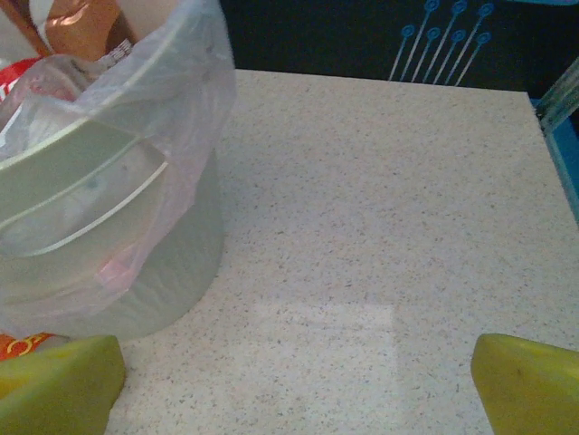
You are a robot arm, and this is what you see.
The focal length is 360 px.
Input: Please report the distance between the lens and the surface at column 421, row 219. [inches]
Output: Its depth is about 17.9 in.
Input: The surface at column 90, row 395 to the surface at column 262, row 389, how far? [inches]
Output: 11.9 in
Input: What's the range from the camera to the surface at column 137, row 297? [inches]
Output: It's about 10.7 in away.
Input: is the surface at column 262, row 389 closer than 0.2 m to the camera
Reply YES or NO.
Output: NO.
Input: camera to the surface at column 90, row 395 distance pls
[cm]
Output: It's about 7.9 cm away.
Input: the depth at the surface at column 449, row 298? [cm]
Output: About 40.8 cm.
